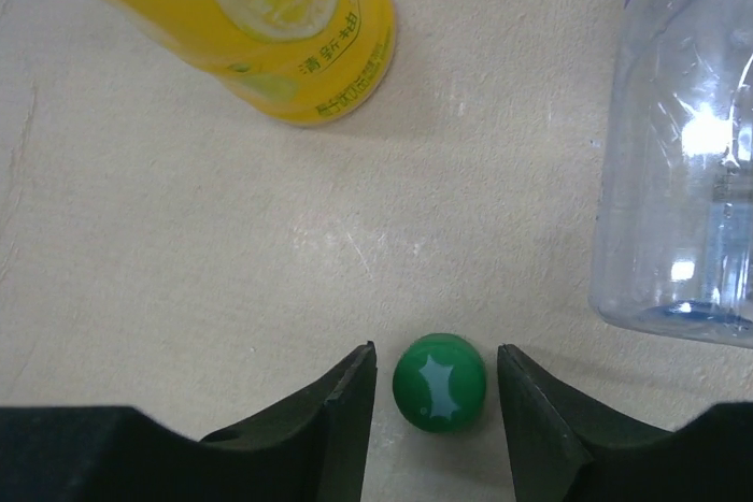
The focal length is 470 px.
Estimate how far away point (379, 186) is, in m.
0.169
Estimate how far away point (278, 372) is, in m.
0.172
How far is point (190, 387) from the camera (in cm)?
18.0
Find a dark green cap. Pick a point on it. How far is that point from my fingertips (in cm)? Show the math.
Where the fingertips would meet: pixel (436, 364), depth ≈ 14.6 cm
Dark green cap: pixel (440, 370), depth ≈ 14.2 cm
Forward = object depth - fingertip depth = 14.2 - 14.6 = -0.4 cm
Right of the fingertips ≈ 0.1 cm
Down from the fingertips ≈ 0.1 cm
Straight-line distance = √(forward² + right² + down²) = √((-0.4)² + 0.1² + 0.1²) = 0.4 cm
